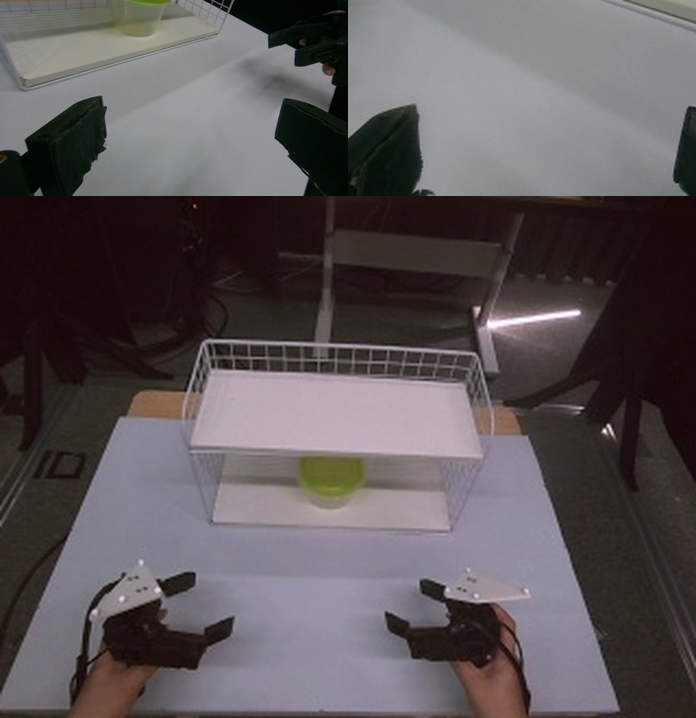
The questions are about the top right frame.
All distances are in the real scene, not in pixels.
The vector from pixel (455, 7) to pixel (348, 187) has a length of 243 millimetres.
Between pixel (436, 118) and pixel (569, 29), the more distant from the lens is pixel (569, 29).
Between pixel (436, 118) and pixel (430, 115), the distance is 6 millimetres.
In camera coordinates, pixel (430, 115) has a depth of 211 millimetres.
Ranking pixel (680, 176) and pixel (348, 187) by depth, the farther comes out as pixel (680, 176).
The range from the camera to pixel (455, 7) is 286 millimetres.
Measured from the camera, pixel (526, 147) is 184 millimetres away.
